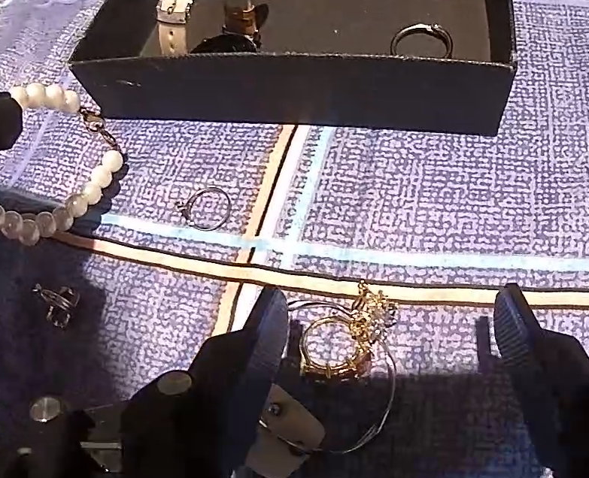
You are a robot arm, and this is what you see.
<question>How far is the spot at (450, 164) from where the picture was taken?</question>
<answer>about 17.6 centimeters</answer>
<question>From the camera's point of view, is the black box at (299, 97) more than 40 centimeters away? Answer yes or no.</question>
<answer>no</answer>
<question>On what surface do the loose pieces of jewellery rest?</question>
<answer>They rest on a patterned cloth with coloured stripes.</answer>
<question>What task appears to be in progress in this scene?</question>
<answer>Picking up and sorting jewellery.</answer>
<question>I'd like the distance from the camera to the spot at (526, 258).</question>
<answer>about 15.0 centimeters</answer>
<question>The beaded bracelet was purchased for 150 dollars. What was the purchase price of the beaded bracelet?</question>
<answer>The beaded bracelet was purchased for 150 dollars.</answer>
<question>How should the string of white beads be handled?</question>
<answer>Lift it gently, without pulling on the string.</answer>
